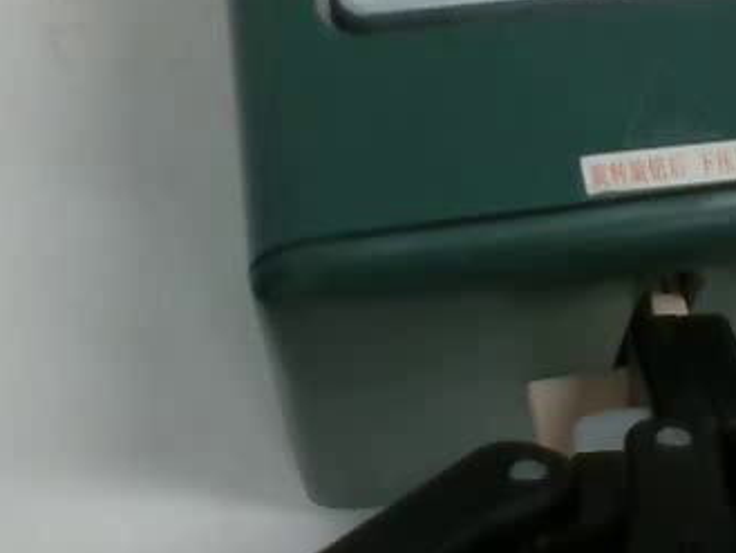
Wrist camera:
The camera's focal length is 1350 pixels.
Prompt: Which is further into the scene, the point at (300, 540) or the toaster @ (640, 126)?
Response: the point at (300, 540)

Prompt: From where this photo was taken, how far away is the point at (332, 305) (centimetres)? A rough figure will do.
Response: 20 centimetres

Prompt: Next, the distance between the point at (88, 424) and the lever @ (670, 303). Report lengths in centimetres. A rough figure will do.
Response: 19 centimetres

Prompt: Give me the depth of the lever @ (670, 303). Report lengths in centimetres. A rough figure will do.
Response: 20 centimetres

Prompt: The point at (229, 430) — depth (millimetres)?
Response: 345 millimetres

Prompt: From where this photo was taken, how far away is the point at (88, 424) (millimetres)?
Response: 347 millimetres

